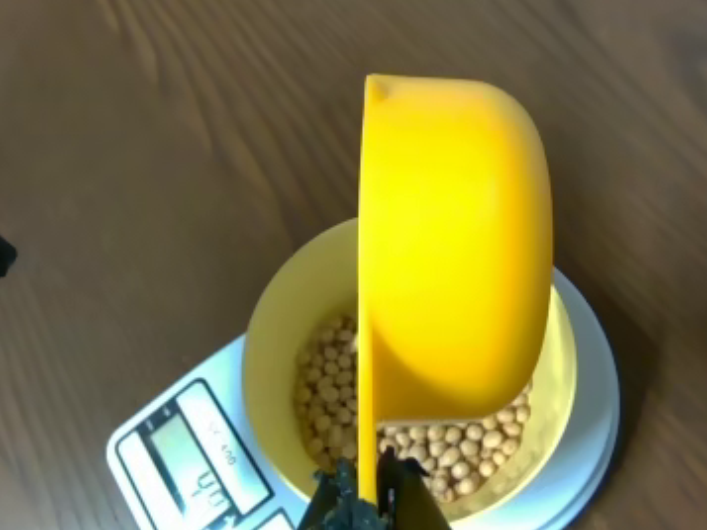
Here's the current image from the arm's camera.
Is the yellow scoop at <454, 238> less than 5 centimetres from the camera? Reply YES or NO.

NO

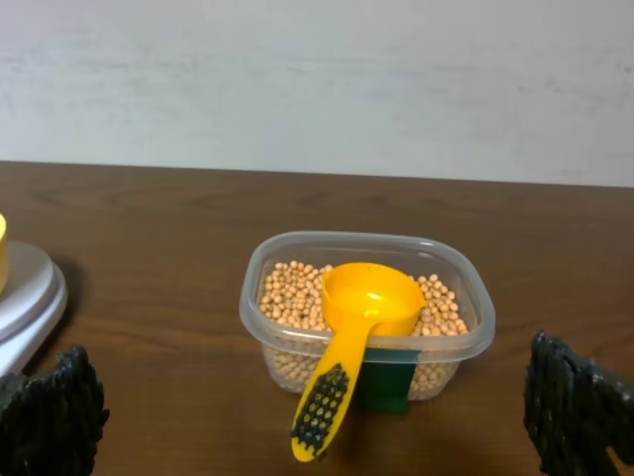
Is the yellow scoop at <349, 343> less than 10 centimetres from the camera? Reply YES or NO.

NO

